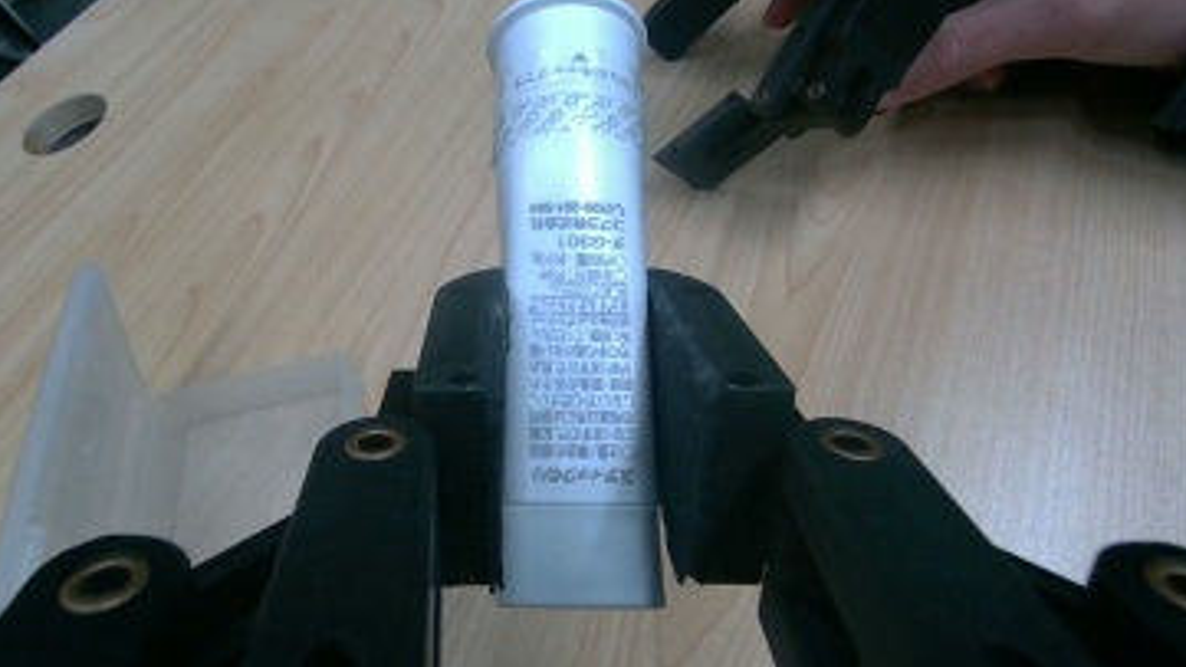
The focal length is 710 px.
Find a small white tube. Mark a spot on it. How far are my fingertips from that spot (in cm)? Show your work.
Where the fingertips would meet: pixel (571, 350), depth ≈ 11.2 cm
Small white tube: pixel (579, 543), depth ≈ 8.9 cm
Forward = object depth − fingertip depth = 8.9 − 11.2 = -2.3 cm
Right of the fingertips ≈ -0.1 cm
Down from the fingertips ≈ 2.3 cm
Total distance = √(forward² + right² + down²) = √((-2.3)² + (-0.1)² + 2.3²) = 3.3 cm
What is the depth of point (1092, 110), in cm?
25.7
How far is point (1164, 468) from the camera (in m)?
0.186
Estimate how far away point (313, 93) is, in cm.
35.5
